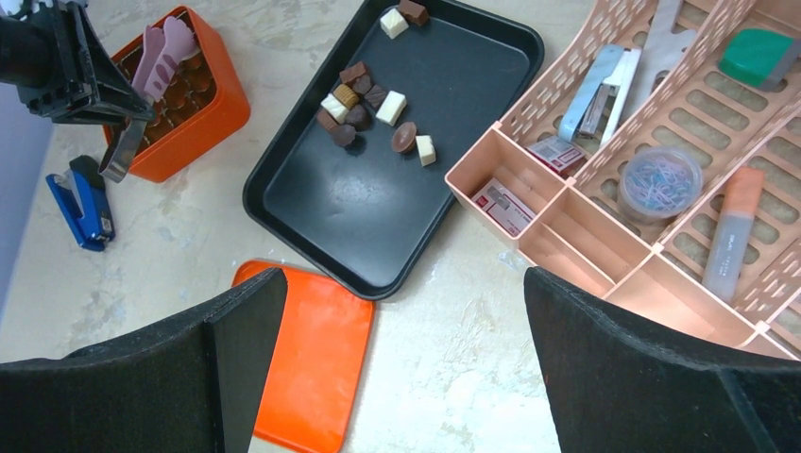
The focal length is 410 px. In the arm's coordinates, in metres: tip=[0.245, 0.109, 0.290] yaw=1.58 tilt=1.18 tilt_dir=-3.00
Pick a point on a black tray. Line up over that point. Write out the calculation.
Black tray: pixel (354, 205)
Going straight down, the gripper lands at: (492, 318)
Error right in the picture ≈ -0.150 m
Error up in the picture ≈ 0.132 m
Picture right, in the arm's axes = (cos(yaw), sin(yaw)) = (cos(1.58), sin(1.58)) = (-0.009, 1.000)
Picture up, in the arm's axes = (-sin(yaw), cos(yaw)) = (-1.000, -0.009)
Move = error right × picture right + error up × picture up = -0.150 × (-0.009, 1.000) + 0.132 × (-1.000, -0.009) = (-0.131, -0.151) m
Goal = tip + move = (0.245, 0.109) + (-0.131, -0.151) = (0.114, -0.042) m
Distance to move = √((-0.131)² + (-0.151)²) = 0.200 m
Already lined up (within 0.02 m)? 0.200 ≥ 0.02, so no
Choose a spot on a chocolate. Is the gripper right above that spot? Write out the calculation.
Chocolate: pixel (404, 136)
Going straight down, the gripper lands at: (492, 318)
Error right in the picture ≈ -0.081 m
Error up in the picture ≈ 0.200 m
Picture right, in the arm's axes = (cos(yaw), sin(yaw)) = (cos(1.58), sin(1.58)) = (-0.009, 1.000)
Picture up, in the arm's axes = (-sin(yaw), cos(yaw)) = (-1.000, -0.009)
Move = error right × picture right + error up × picture up = -0.081 × (-0.009, 1.000) + 0.200 × (-1.000, -0.009) = (-0.199, -0.083) m
Goal = tip + move = (0.245, 0.109) + (-0.199, -0.083) = (0.046, 0.026) m
Distance to move = √((-0.199)² + (-0.083)²) = 0.216 m
Lined up (within 0.02 m)? 0.216 ≥ 0.02, so no
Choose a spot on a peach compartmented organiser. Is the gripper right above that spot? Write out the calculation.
Peach compartmented organiser: pixel (685, 108)
Going straight down, the gripper lands at: (492, 318)
Error right in the picture ≈ 0.198 m
Error up in the picture ≈ 0.194 m
Picture right, in the arm's axes = (cos(yaw), sin(yaw)) = (cos(1.58), sin(1.58)) = (-0.009, 1.000)
Picture up, in the arm's axes = (-sin(yaw), cos(yaw)) = (-1.000, -0.009)
Move = error right × picture right + error up × picture up = 0.198 × (-0.009, 1.000) + 0.194 × (-1.000, -0.009) = (-0.196, 0.196) m
Goal = tip + move = (0.245, 0.109) + (-0.196, 0.196) = (0.049, 0.305) m
Distance to move = √((-0.196)² + 0.196²) = 0.277 m
Lined up (within 0.02 m)? 0.277 ≥ 0.02, so no
